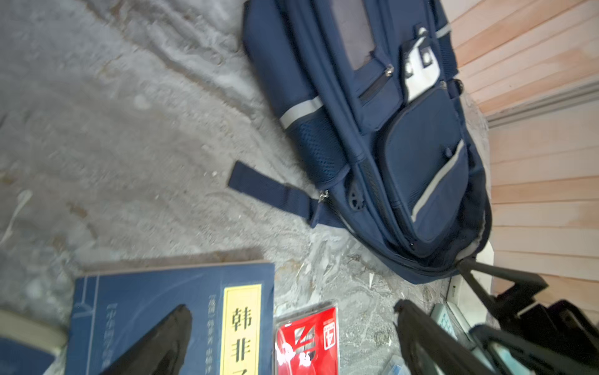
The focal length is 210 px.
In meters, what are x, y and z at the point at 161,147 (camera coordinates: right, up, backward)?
(-0.103, 0.033, -0.163)

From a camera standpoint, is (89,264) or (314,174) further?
(314,174)

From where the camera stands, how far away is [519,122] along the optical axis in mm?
669

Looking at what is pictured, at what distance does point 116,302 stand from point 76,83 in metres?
0.138

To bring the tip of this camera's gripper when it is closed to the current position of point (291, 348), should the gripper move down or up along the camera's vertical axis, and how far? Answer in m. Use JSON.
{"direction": "down", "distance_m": 0.089}

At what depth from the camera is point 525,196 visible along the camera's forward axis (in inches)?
24.58

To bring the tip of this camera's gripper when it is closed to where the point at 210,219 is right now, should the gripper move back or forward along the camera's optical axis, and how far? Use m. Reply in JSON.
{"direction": "forward", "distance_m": 0.084}

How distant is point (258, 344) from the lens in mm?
176

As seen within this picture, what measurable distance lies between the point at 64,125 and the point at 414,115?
353mm

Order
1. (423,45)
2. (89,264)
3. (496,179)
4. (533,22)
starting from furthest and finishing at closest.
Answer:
(496,179) > (533,22) > (423,45) > (89,264)

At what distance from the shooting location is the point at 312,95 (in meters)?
0.193

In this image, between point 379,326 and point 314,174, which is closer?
point 314,174

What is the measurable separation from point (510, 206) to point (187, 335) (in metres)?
0.907

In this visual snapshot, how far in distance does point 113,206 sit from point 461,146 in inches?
18.67

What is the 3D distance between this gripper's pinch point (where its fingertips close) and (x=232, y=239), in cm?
10.8

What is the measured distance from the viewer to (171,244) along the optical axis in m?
0.162

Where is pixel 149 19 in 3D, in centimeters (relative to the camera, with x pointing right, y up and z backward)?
(-11.4, 12.9, -16.6)

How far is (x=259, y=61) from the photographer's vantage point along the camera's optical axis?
185 millimetres

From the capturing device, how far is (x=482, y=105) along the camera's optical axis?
26.57 inches

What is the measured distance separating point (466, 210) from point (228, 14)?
43.6cm

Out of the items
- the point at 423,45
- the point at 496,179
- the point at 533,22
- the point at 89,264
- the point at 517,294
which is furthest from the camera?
the point at 496,179

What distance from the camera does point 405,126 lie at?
0.888 feet

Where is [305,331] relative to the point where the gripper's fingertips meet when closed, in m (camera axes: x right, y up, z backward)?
(0.012, -0.080, -0.118)

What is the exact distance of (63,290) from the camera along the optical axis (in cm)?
12.9

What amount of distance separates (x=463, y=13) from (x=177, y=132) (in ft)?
2.054

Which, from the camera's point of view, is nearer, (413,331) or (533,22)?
(413,331)

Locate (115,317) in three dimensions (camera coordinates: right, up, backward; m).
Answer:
(-0.116, -0.075, -0.135)
